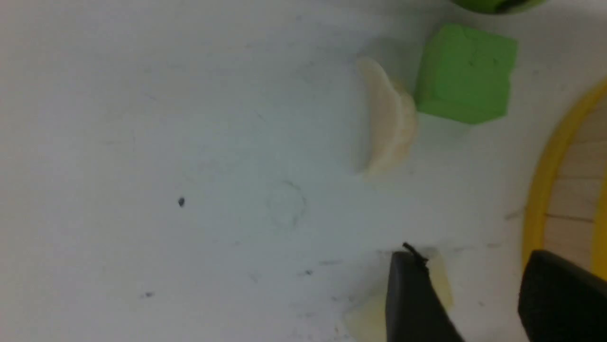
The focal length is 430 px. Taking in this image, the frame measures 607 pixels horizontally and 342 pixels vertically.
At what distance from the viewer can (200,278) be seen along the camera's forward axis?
0.730 feet

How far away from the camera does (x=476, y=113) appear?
21.2 cm

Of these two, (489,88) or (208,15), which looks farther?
(208,15)

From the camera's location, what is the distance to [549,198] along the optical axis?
21.3 centimetres

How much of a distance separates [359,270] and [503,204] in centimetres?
8.6

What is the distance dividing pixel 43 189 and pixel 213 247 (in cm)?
9.0

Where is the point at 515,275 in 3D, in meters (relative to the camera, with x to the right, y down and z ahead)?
(0.113, 0.054, 0.232)

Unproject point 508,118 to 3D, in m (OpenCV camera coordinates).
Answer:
(0.111, -0.032, 0.237)

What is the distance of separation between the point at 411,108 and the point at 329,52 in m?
0.05

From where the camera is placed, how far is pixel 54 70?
0.723 ft

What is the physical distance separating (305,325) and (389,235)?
6.4 centimetres

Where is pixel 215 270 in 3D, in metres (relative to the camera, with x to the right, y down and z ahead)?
(-0.047, 0.049, 0.223)

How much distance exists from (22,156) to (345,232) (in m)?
0.17

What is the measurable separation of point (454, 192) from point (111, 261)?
18.4 centimetres

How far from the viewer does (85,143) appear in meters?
0.22

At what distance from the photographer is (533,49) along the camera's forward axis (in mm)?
240

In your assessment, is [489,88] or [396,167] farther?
[396,167]

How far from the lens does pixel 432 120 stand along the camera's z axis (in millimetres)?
234

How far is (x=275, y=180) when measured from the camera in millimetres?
227

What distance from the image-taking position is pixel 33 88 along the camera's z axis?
219 millimetres
